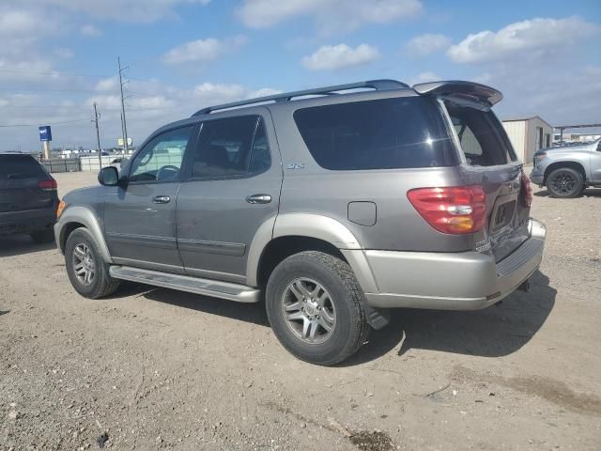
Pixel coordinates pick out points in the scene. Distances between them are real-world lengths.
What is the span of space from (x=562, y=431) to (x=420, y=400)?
2.63ft

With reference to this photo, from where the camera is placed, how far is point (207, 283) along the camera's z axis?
14.2 ft

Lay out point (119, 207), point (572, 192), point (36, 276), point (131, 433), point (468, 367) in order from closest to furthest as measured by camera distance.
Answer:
1. point (131, 433)
2. point (468, 367)
3. point (119, 207)
4. point (36, 276)
5. point (572, 192)

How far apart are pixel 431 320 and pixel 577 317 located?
4.23 feet

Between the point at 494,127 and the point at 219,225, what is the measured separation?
244 centimetres

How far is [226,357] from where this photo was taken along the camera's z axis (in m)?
3.91

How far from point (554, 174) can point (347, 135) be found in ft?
36.3

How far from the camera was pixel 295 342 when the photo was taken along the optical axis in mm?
3756

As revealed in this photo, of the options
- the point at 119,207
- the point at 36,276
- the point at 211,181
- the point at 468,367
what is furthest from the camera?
the point at 36,276

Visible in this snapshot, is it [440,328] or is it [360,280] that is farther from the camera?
[440,328]

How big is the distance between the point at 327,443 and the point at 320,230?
1372mm

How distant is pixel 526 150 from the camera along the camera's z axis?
113ft

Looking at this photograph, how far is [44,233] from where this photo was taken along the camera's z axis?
9.42 m

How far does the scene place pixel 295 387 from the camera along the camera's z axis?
3404mm

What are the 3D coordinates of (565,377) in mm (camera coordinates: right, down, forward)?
(1787, 1022, 3389)

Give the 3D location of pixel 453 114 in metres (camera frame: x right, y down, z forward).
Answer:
(1.07, -0.78, 3.52)

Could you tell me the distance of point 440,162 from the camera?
10.3 feet

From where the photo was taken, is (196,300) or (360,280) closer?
(360,280)

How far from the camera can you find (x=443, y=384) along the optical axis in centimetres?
337

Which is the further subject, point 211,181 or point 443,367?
point 211,181

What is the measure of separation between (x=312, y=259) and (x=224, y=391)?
1066 millimetres

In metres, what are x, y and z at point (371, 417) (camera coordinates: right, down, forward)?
(0.42, 1.15, 3.00)

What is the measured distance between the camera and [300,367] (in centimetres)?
369
